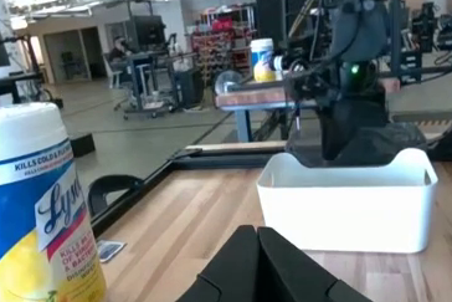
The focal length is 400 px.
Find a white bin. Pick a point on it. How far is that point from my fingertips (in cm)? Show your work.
Where the fingertips would meet: at (262, 249), depth ≈ 11.0 cm
White bin: at (337, 208), depth ≈ 42.9 cm
Forward = object depth - fingertip depth = 42.9 - 11.0 = 31.9 cm
Right of the fingertips ≈ 10.9 cm
Down from the fingertips ≈ 1.2 cm
Total distance = √(forward² + right² + down²) = √(31.9² + 10.9² + 1.2²) = 33.7 cm
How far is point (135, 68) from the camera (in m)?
4.840
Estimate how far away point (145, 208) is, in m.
0.662
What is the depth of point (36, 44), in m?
4.722
